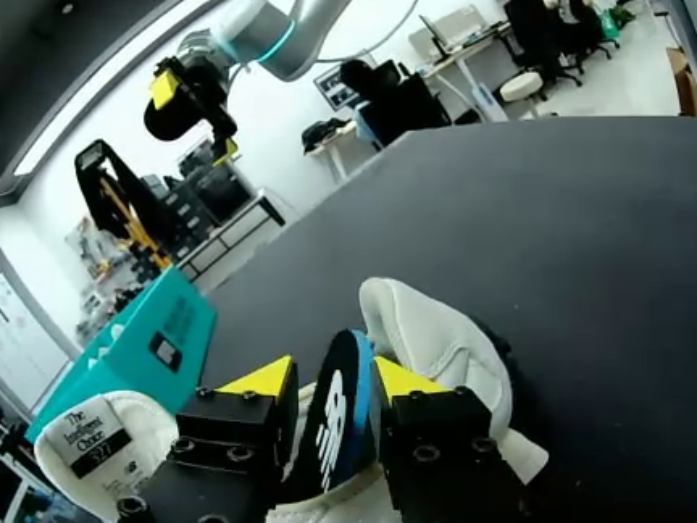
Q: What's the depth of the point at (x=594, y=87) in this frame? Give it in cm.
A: 204.2 centimetres.
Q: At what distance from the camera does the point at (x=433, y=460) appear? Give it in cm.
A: 6.7 centimetres.
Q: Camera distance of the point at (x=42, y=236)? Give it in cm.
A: 252.4 centimetres.
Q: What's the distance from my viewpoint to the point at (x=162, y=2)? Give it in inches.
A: 78.0 inches.
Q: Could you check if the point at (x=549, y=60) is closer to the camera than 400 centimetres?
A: Yes.
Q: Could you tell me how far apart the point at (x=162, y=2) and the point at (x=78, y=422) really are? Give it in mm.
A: 3311 millimetres.
